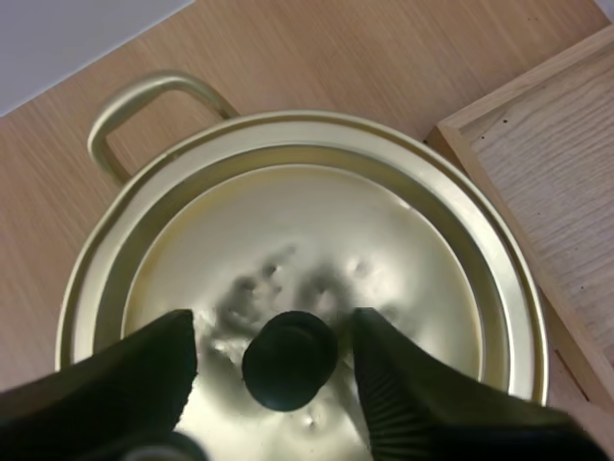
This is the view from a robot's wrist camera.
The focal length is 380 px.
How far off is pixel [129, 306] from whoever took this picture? Pixel [129, 306] sits about 14.3 centimeters away.
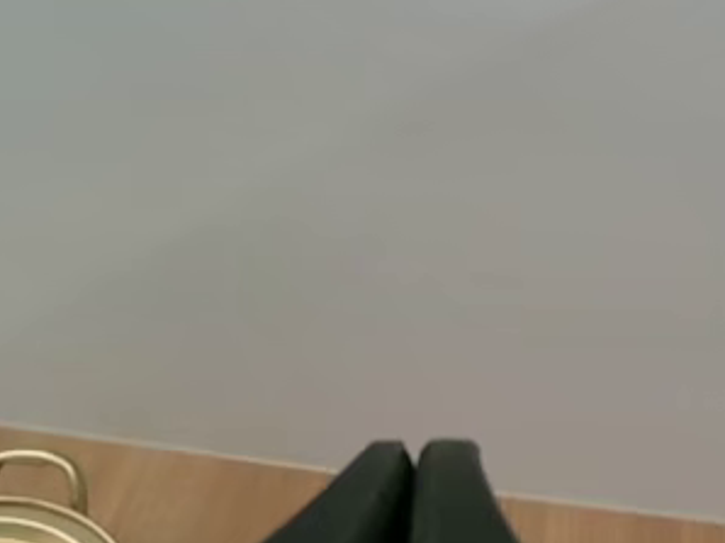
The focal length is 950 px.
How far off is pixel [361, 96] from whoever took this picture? Pixel [361, 96] sits about 46.1 centimeters away.
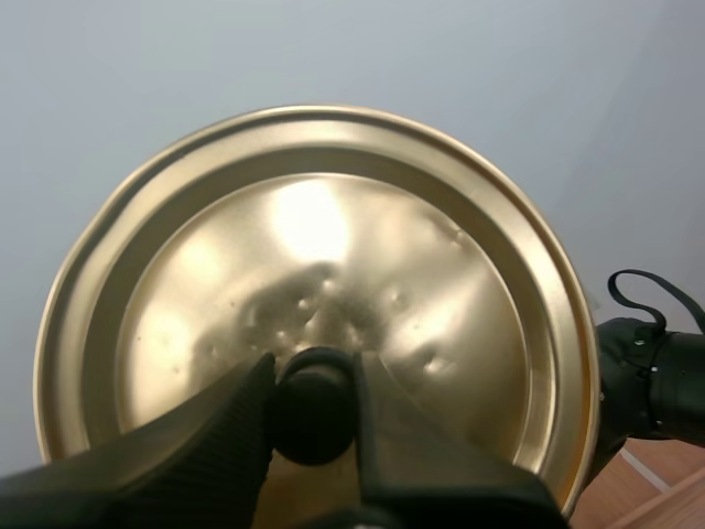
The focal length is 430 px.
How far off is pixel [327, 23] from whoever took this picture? Pixel [327, 23] sits about 37.0 centimeters away.
